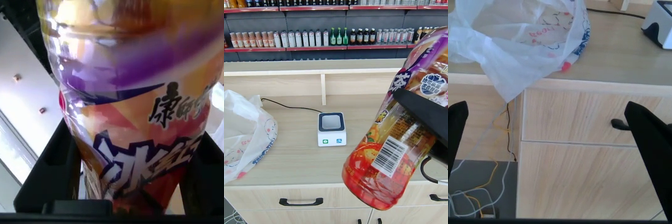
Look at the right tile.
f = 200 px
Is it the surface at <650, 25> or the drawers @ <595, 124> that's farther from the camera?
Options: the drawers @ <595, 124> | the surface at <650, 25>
the surface at <650, 25>
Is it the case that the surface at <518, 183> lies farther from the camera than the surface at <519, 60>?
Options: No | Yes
Yes
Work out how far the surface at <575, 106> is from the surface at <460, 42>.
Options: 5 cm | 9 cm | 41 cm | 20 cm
20 cm
